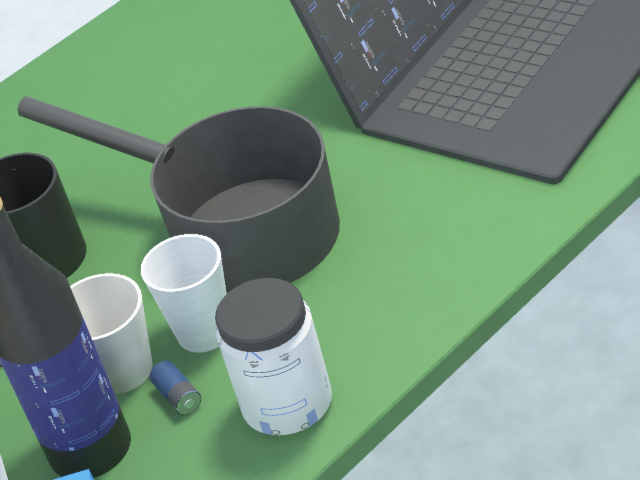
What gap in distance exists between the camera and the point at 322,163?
57.12 inches

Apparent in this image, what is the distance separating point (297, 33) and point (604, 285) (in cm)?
89.7

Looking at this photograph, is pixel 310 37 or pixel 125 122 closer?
pixel 310 37

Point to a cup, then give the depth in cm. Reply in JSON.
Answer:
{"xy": [107, 314], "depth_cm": 142.9}

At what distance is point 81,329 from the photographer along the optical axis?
1.265 meters

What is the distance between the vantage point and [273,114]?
1.530 meters

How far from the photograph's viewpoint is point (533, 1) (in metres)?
1.718

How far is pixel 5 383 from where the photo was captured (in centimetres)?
145.0

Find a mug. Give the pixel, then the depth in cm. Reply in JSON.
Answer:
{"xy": [44, 215], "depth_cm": 149.0}

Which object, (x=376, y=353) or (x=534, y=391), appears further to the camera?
(x=534, y=391)

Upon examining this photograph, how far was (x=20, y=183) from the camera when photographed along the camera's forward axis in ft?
5.119

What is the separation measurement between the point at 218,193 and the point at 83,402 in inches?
14.31

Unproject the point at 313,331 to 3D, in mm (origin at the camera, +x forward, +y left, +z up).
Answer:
(1296, 5, -77)

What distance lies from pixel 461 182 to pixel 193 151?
0.268 meters

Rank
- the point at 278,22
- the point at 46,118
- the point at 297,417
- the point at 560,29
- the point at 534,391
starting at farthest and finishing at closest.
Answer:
the point at 534,391, the point at 278,22, the point at 560,29, the point at 46,118, the point at 297,417

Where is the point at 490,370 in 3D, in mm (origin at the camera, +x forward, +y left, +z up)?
(2387, -263, -201)

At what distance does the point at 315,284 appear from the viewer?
1.469 meters

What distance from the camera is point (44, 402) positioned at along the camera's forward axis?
4.186ft

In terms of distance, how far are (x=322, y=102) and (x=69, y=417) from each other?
0.531 meters
